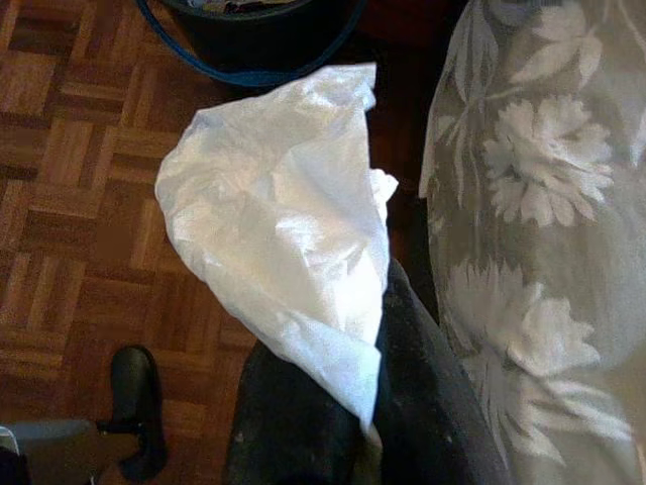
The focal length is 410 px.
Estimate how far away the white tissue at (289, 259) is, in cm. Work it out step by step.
Physical size ≈ 3.3 cm
Edge pixels: (199, 276), (387, 241)
Size in the image = √((387 − 199)² + (276 − 241)²) = 191 px
Distance = focal length × physical size ÷ size in the image = 410 × 3.3 ÷ 191 = 7.1 cm
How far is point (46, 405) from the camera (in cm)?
65.3
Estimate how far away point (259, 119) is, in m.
0.091
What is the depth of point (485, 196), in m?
0.366
